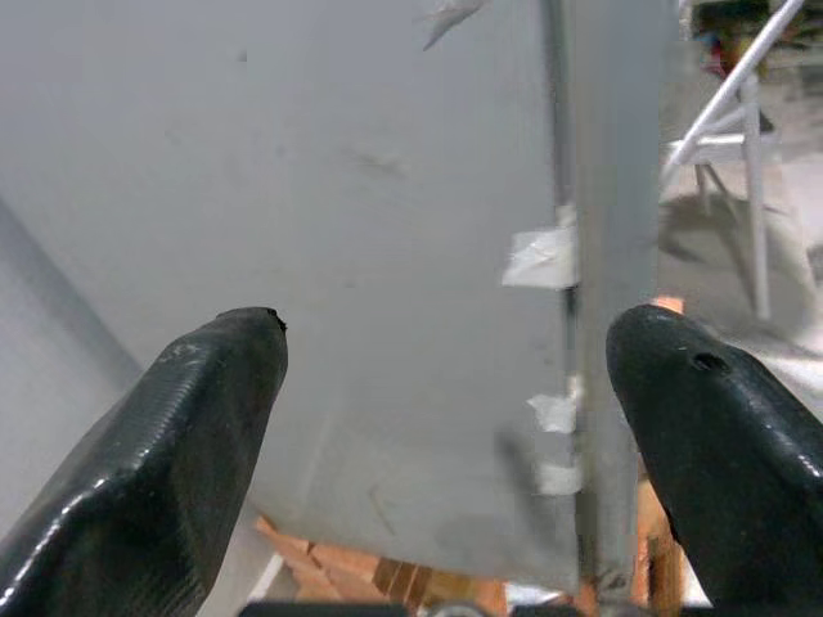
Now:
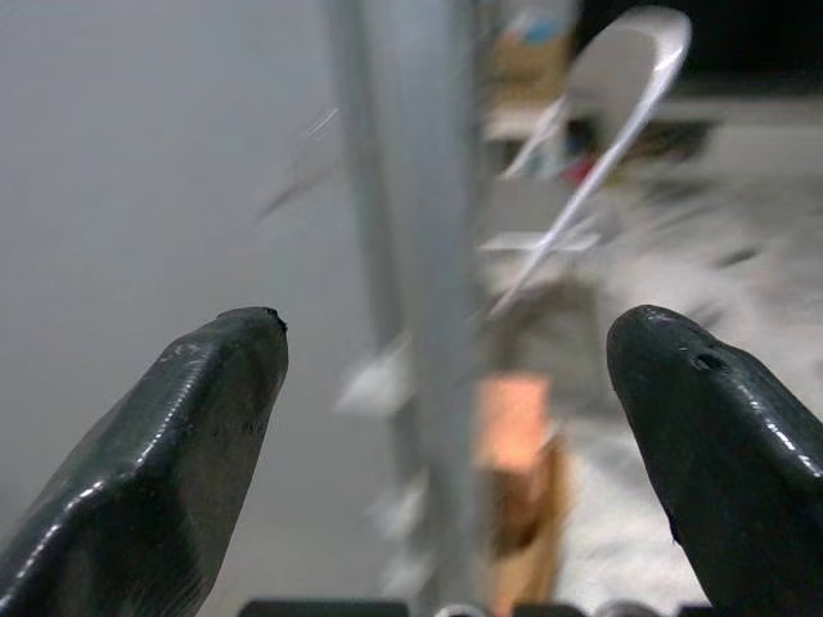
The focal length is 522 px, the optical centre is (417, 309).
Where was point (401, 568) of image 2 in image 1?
[561, 466]
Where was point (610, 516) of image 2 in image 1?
hidden
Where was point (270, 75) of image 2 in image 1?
out of view
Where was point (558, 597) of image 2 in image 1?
hidden
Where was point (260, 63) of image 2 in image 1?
out of view
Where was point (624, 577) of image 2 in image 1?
hidden
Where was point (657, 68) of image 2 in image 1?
out of view
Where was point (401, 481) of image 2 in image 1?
[566, 369]
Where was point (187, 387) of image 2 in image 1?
on the gripper
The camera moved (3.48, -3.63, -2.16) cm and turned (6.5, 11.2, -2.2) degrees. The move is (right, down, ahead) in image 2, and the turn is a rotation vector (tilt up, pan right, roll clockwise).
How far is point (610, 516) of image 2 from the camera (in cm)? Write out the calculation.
In image 1: hidden, so can't triangulate
Estimated depth ≈ 91.6 cm
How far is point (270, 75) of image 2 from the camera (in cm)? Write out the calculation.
In image 1: out of view, so can't triangulate
Estimated depth ≈ 19.2 cm
